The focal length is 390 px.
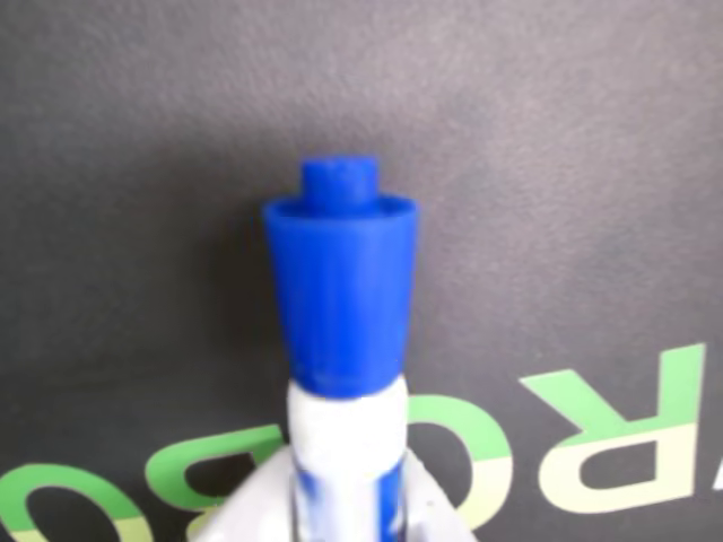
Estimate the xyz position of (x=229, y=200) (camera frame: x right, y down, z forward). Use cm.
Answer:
(-2.1, -1.2, 6.2)

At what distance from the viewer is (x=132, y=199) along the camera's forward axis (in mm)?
62

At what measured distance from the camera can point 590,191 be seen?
6.1 centimetres

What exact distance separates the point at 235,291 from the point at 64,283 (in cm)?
2.9

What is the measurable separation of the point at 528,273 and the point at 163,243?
61 millimetres

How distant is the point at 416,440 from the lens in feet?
0.265

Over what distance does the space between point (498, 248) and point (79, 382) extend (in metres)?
0.082

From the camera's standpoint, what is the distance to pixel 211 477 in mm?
85

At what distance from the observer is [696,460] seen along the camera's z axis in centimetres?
8.2

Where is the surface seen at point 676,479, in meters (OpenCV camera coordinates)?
(0.069, 0.044, 0.084)

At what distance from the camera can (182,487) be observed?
86 mm

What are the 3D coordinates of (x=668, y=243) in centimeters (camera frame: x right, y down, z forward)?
(5.1, -0.5, 6.4)

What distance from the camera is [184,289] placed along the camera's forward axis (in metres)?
0.068

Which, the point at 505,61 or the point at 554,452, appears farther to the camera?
the point at 554,452

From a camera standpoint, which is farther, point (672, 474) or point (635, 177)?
point (672, 474)

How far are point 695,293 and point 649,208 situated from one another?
0.063 feet

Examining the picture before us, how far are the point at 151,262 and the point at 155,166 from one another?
1.6 cm

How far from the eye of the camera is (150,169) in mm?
61

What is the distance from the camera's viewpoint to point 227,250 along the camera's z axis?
0.065 m

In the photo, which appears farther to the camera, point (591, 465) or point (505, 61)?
point (591, 465)

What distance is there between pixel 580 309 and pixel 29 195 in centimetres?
9.3
